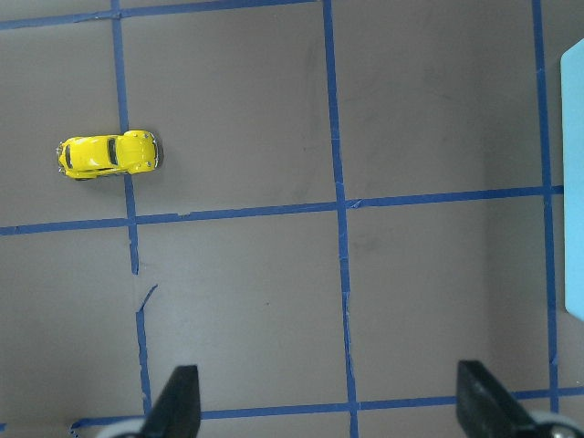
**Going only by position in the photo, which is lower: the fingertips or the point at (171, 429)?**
The point at (171, 429) is lower in the photo.

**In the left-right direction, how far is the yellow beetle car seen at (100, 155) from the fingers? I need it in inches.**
Just about 8.8 in left.

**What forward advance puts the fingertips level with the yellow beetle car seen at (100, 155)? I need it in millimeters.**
Approx. 310 mm.

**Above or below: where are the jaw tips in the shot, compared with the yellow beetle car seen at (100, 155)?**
The jaw tips appear below the yellow beetle car seen at (100, 155) in the shot.

